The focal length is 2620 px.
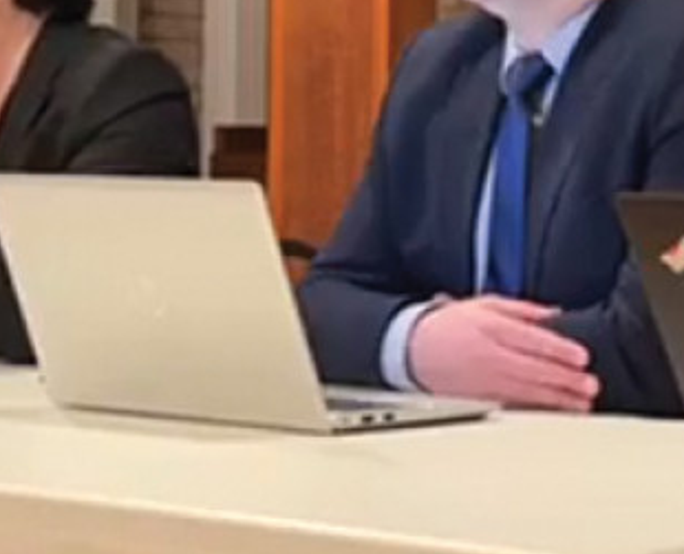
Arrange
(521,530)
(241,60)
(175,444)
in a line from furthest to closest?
(241,60) → (175,444) → (521,530)

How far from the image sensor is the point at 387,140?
2503mm

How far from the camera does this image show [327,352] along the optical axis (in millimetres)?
2338

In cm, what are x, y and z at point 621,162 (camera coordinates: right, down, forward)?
(24, -10, 230)

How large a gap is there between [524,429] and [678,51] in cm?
52

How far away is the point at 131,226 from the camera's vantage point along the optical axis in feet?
5.94

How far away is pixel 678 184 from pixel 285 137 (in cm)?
235

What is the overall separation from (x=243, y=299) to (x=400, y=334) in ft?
1.64

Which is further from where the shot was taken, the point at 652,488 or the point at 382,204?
the point at 382,204

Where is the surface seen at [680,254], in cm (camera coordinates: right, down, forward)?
(17, -1, 130)

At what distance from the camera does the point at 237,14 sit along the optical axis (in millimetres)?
7529

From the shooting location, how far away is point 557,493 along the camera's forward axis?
1506mm

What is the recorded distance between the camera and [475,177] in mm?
2389

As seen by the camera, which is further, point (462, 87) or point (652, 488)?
point (462, 87)

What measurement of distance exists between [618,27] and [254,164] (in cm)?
454

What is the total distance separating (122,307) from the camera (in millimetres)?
1886

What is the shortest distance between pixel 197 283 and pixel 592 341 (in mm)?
500

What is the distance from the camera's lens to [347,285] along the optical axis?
2.44m

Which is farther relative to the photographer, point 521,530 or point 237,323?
point 237,323

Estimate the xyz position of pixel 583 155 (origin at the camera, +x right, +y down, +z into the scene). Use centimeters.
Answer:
(21, -11, 231)

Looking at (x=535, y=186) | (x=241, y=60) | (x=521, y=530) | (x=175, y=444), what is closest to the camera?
(x=521, y=530)

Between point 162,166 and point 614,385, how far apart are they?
0.68 metres

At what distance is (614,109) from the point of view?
232 centimetres
